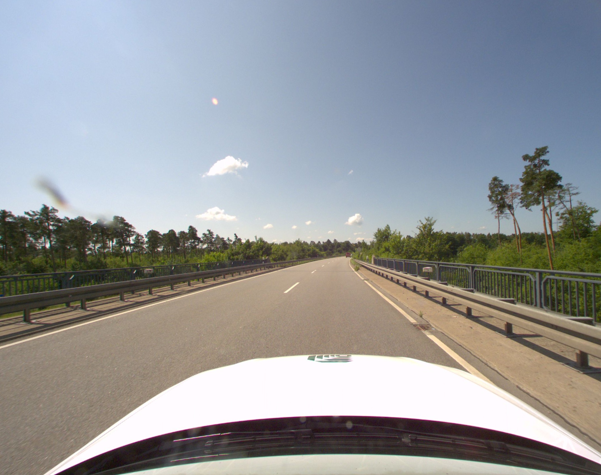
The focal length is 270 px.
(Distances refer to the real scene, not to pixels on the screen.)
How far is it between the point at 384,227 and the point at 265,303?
135 ft

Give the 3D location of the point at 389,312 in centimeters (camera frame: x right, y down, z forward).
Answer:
(233, 192, 668)

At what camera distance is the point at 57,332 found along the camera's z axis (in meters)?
5.75

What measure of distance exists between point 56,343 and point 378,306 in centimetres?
706

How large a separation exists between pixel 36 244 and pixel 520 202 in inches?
5026

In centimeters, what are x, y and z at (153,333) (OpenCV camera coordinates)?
(-288, 188, 554)

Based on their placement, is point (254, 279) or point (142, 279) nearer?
point (142, 279)

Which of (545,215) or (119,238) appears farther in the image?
(119,238)

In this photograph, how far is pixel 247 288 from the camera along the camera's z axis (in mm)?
12520

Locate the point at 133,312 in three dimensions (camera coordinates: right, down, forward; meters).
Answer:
(-4.46, 2.02, 7.63)

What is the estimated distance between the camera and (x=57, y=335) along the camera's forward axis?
5.57 meters

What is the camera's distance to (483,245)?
54.5 metres

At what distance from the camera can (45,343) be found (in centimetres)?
510

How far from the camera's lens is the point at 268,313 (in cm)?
706

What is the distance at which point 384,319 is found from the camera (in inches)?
232

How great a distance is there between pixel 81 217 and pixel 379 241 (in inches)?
3049

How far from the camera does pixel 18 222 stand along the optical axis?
80.9 metres

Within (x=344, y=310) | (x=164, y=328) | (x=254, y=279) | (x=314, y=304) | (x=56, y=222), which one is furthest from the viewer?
(x=56, y=222)

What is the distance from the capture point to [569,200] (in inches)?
2115

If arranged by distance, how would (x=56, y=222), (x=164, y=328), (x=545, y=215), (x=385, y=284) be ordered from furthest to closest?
1. (x=56, y=222)
2. (x=545, y=215)
3. (x=385, y=284)
4. (x=164, y=328)

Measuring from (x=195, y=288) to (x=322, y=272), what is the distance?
12.9 meters

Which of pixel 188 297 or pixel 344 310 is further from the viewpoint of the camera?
pixel 188 297

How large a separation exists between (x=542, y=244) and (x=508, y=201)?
49.1ft
